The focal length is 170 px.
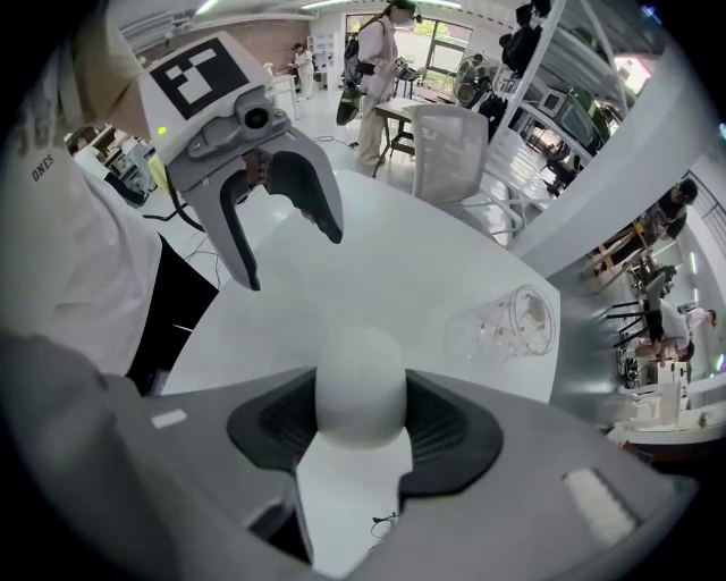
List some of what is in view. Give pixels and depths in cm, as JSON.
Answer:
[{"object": "white chair", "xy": [455, 153], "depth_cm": 50.1}]

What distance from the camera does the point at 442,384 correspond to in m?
0.071

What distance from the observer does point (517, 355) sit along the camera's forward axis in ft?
0.546

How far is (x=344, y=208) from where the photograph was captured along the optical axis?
309 mm

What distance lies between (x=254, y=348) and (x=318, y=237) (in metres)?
0.200

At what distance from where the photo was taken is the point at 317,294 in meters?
0.243

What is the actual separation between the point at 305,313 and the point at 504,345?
0.877 ft

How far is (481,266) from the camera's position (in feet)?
0.929

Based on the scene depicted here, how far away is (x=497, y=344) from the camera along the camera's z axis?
18.3 centimetres

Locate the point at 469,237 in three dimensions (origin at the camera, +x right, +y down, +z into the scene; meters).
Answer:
(0.204, -0.094, 0.305)

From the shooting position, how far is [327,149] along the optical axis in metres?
1.627

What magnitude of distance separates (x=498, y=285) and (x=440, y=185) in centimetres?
48.8

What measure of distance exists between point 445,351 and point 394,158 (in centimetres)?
203.8

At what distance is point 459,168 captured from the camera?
0.555 m

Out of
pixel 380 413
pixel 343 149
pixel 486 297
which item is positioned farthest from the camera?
pixel 343 149

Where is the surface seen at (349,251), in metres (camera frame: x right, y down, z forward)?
(-0.028, -0.054, 0.274)

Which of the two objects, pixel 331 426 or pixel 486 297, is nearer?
pixel 331 426

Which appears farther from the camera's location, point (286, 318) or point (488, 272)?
point (488, 272)
